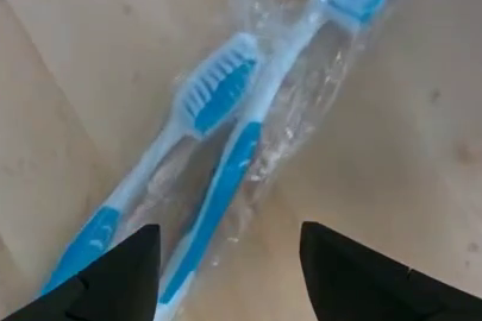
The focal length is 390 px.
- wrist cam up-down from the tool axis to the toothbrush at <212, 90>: 3.9cm up
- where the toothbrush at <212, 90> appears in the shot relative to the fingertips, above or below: above
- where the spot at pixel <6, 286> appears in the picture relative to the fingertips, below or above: below
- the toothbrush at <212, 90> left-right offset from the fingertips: 0.7cm to the left
